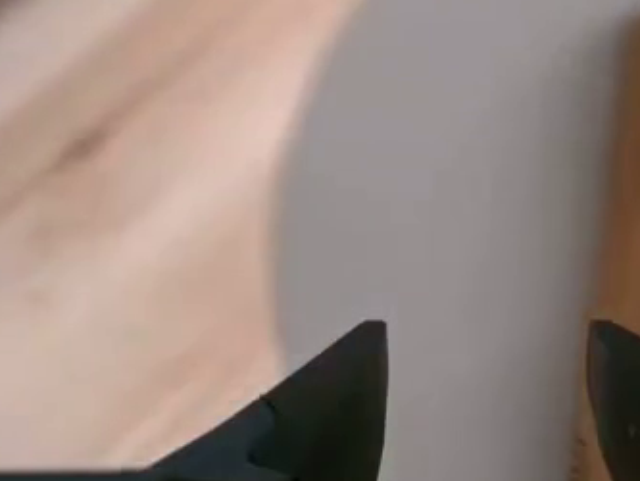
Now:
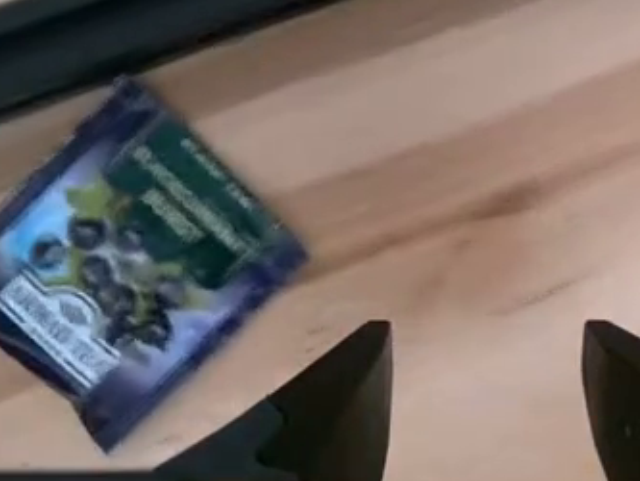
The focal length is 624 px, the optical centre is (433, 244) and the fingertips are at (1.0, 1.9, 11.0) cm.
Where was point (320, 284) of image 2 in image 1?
out of view
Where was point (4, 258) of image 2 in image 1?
out of view
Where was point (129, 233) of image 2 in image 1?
out of view
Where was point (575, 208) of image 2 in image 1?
[136, 133]
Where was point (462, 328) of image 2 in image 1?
[90, 250]
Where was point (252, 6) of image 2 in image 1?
out of view
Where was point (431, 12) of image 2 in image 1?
out of view
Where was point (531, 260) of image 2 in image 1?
[117, 182]
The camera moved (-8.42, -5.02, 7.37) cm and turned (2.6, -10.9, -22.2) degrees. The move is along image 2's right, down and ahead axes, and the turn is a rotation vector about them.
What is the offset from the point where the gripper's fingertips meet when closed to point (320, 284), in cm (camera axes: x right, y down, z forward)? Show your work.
In image 1: out of view, so can't triangulate
Depth by eye ≈ 16.9 cm
Right of the camera = (x - centre x) * depth / focal length = (320 - 433) * 16.9 / 624 = -3.1 cm
Down from the camera = (y - centre y) * depth / focal length = (284 - 244) * 16.9 / 624 = 1.1 cm
Offset = (right, down, depth) - fingertips = (-3.1, 1.1, 16.9) - (1.0, 1.9, 11.0) = (-4.1, -0.8, 5.9) cm
Would closing now pinch that exact spot? no
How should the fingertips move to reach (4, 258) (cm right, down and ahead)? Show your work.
In image 1: out of view, so can't triangulate
Depth by eye ≈ 15.8 cm
Right of the camera = (x - centre x) * depth / focal length = (4 - 433) * 15.8 / 624 = -10.9 cm
Down from the camera = (y - centre y) * depth / focal length = (258 - 244) * 15.8 / 624 = 0.4 cm
Offset = (right, down, depth) - fingertips = (-10.9, 0.4, 15.8) - (1.0, 1.9, 11.0) = (-11.9, -1.5, 4.8) cm
Would closing now pinch that exact spot? no
